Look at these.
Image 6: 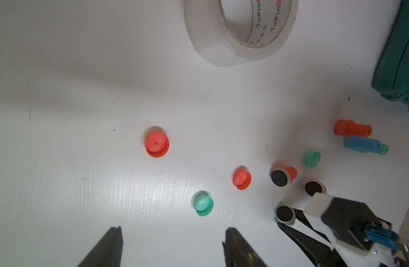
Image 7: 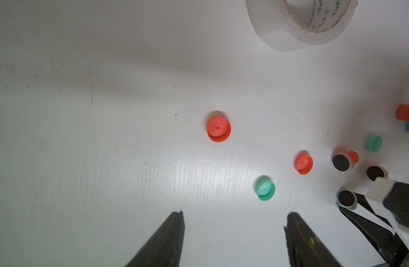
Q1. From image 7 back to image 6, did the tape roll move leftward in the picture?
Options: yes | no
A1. yes

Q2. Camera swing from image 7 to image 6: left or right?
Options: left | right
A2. right

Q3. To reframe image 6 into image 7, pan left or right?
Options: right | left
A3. left

